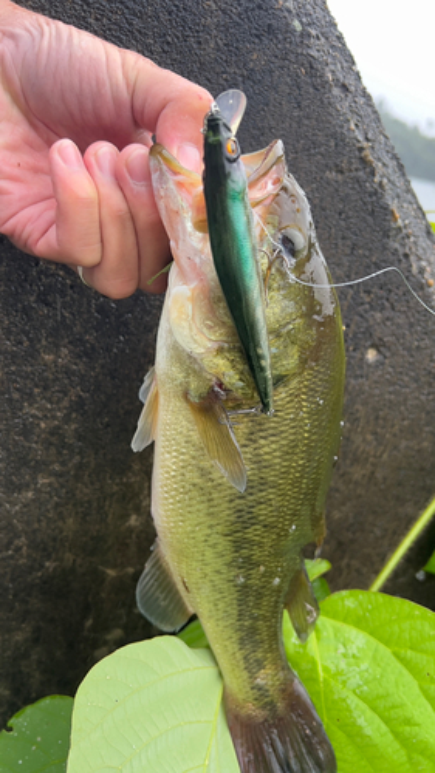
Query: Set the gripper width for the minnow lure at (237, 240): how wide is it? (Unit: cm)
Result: 1.6 centimeters
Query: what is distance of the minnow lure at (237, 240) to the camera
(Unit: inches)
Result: 9.8 inches
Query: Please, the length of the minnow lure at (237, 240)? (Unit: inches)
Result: 4.5 inches
